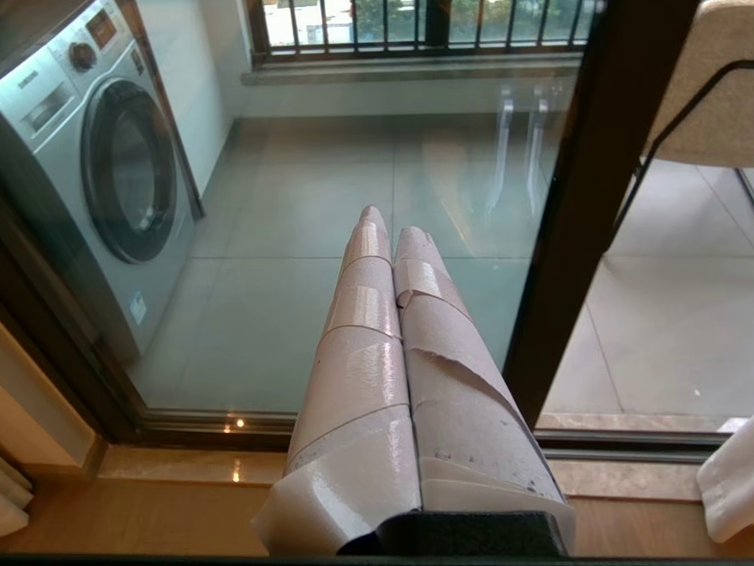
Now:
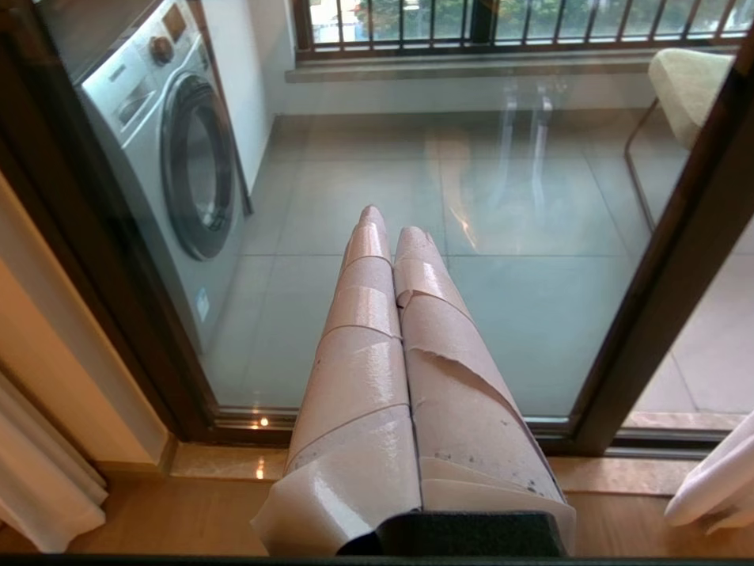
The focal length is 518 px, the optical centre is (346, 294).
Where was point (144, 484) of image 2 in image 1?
[69, 487]
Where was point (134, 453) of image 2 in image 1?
[56, 455]
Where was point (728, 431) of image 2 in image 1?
[649, 432]
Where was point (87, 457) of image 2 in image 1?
[9, 459]
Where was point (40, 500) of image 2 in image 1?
out of view
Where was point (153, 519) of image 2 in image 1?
[78, 521]
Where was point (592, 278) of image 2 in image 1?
[481, 281]
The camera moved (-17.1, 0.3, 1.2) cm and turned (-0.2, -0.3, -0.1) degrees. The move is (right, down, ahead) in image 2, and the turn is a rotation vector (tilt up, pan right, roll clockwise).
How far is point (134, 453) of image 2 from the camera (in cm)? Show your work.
Match in image 1: (56, 455)
Lens distortion: small
Without the rotation = (56, 455) rotated by (0.2, 0.3, 0.1) degrees = (60, 452)
Shift in x = 60 - 134 = -74 px
Pixels from centre = 60 - 346 = -286 px
Depth = (focal length × move right - pixels from centre × move ahead) / shift = (518 × (-17.1) - (-286) × 1.2) / (-74) = (-8857.8 - (-343.2)) / (-74) = -8514.6 / (-74) = 115.1 cm
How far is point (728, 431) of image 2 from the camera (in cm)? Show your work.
Match in image 1: (649, 432)
Lens distortion: small
Without the rotation = (649, 432) rotated by (0.2, 0.3, 0.1) degrees = (652, 431)
Shift in x = 652 - 728 = -76 px
Pixels from centre = 652 - 346 = 306 px
Depth = (focal length × move right - pixels from centre × move ahead) / shift = (518 × (-17.1) - 306 × 1.2) / (-76) = (-8857.8 - 367.2) / (-76) = -9225 / (-76) = 121.4 cm
